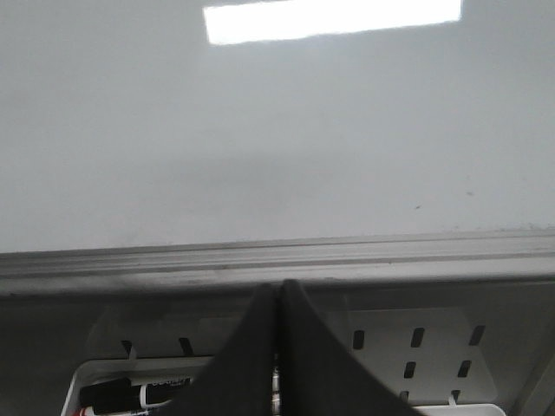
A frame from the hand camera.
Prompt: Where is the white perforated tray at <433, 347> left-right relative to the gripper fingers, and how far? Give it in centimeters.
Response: 9.3 cm to the right.

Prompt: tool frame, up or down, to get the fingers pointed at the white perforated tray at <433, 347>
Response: Down.

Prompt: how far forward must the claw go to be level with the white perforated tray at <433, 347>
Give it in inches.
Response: 4.4 in.

